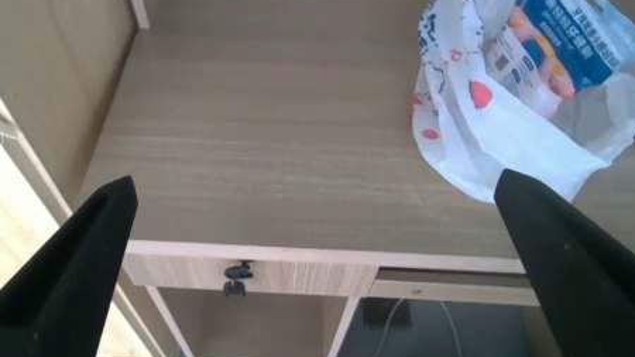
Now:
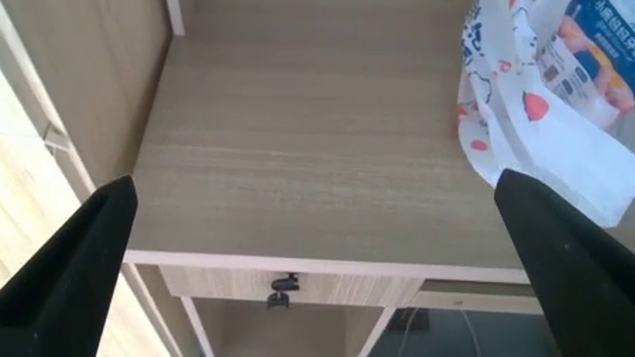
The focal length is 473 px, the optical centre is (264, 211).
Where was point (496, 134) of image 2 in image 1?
[446, 123]
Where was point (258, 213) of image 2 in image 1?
[211, 202]
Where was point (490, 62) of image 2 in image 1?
[442, 52]
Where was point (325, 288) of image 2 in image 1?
[281, 276]
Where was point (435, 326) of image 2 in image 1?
[416, 318]
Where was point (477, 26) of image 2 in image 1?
[432, 16]
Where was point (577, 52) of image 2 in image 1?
[525, 41]
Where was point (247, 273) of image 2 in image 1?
[203, 261]
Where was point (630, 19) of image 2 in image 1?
[571, 7]
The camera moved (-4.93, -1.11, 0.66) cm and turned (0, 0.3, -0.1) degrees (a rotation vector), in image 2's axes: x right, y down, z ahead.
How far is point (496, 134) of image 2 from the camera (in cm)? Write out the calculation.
In image 1: (446, 123)
Lens distortion: small
With the camera's turn undone = (446, 123) rotated by (0, -0.3, 0.1) degrees = (443, 123)
Parallax in x = 443 - 496 = -53 px
Pixels from centre = 443 - 264 = 179 px
Depth = (focal length * move right - pixels from centre * move ahead) / parallax = (473 * (-4.93) - 179 * 0.66) / (-53) = (-2331.89 - 118.14) / (-53) = -2450.03 / (-53) = 46.2 cm
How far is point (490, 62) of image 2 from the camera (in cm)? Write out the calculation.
In image 1: (442, 52)
Lens distortion: small
With the camera's turn undone = (442, 52) rotated by (0, -0.3, 0.1) degrees = (439, 53)
Parallax in x = 439 - 490 = -51 px
Pixels from centre = 439 - 264 = 175 px
Depth = (focal length * move right - pixels from centre * move ahead) / parallax = (473 * (-4.93) - 175 * 0.66) / (-51) = (-2331.89 - 115.5) / (-51) = -2447.39 / (-51) = 48.0 cm
